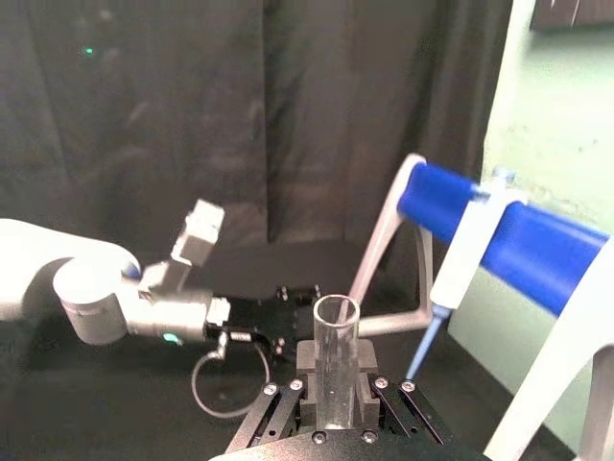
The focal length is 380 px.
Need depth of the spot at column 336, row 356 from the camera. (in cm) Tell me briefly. 13.5 centimetres from the camera.
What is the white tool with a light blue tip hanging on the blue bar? A pipette
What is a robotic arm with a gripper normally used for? It is used to pick up, hold and move objects automatically.
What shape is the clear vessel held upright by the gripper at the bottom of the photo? It is a tall, narrow cylinder with an open round top.
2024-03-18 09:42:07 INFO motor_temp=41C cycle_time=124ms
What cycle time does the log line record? 124 ms
